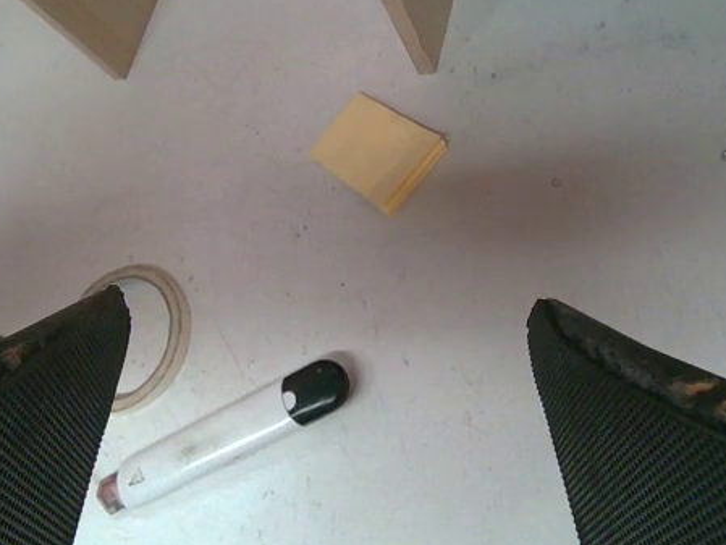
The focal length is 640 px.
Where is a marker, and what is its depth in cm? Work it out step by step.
Pixel: (306, 397)
Endpoints: (211, 414), (234, 459)
Size in pixels = sqrt((234 - 211)**2 + (459 - 414)**2) = 51 px
Physical size ~ 2.7 cm
Distance from the camera = focal length * physical size / size in pixels = 640 * 2.7 / 51 = 33.9 cm
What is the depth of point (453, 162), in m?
0.358
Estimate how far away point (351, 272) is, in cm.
35.8
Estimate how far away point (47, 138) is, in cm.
50.9
